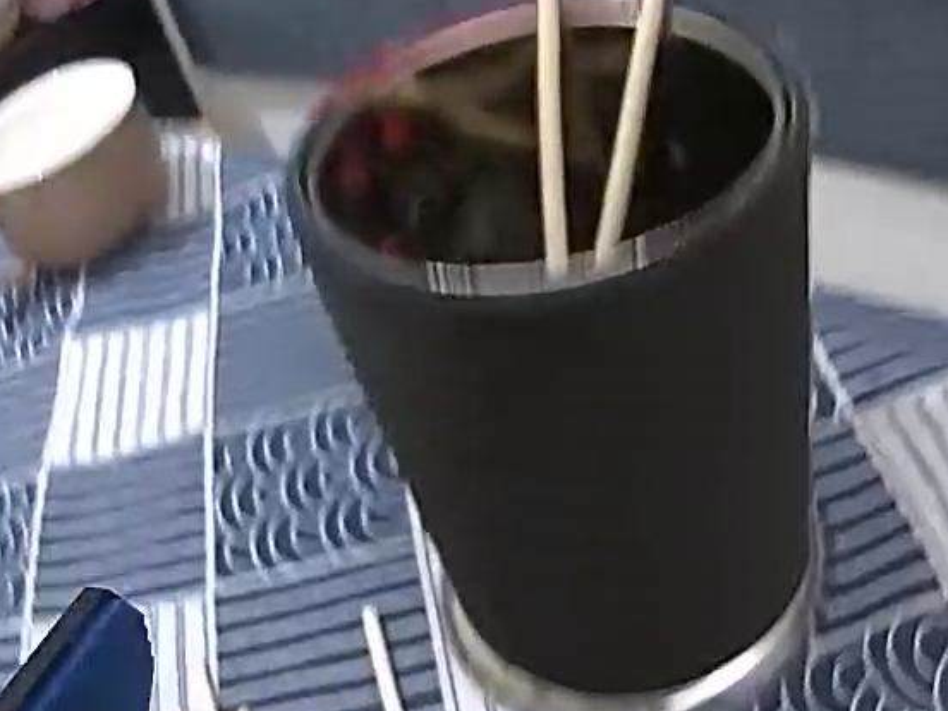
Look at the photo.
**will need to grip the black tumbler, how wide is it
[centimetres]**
9.5 cm

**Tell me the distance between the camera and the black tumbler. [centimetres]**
19.5 cm

